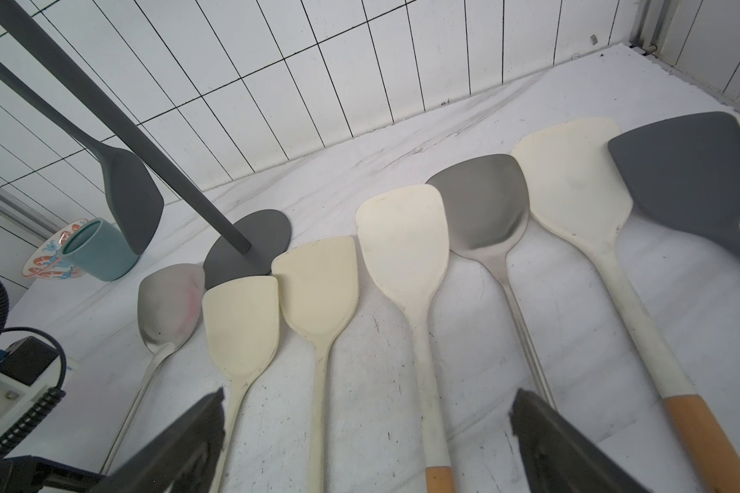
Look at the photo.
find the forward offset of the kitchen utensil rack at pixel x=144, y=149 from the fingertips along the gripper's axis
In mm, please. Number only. 231
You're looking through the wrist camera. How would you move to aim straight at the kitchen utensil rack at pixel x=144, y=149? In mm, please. 223 to the left / 37 up
